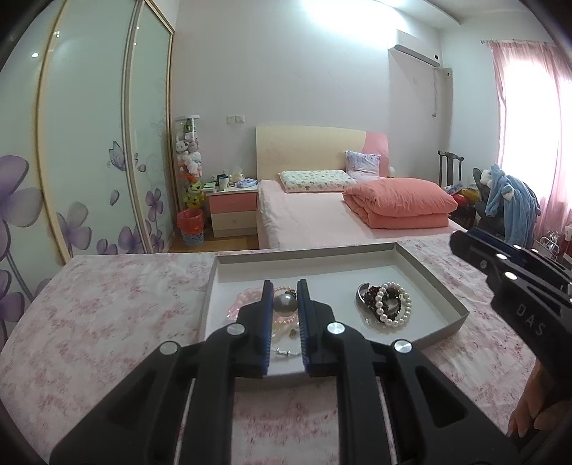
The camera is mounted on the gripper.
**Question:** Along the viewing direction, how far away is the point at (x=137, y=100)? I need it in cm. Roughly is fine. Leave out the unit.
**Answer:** 109

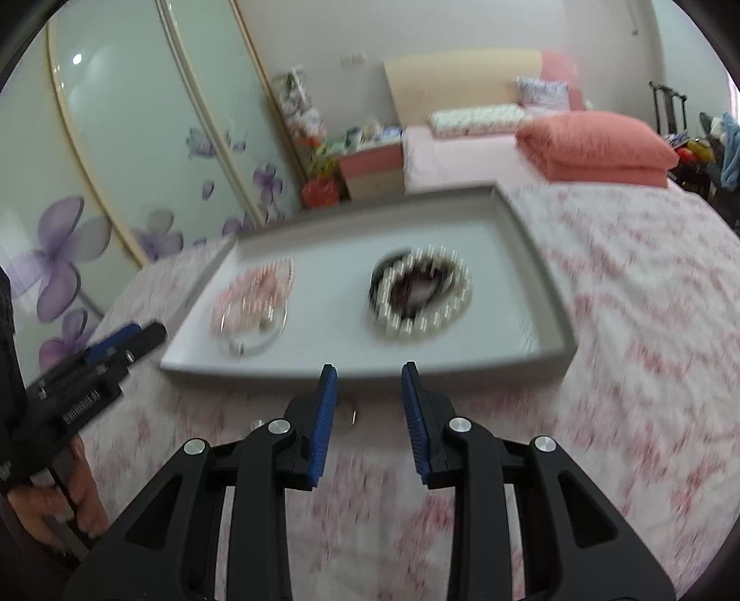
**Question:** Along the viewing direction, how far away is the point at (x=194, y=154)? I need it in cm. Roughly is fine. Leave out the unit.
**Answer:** 108

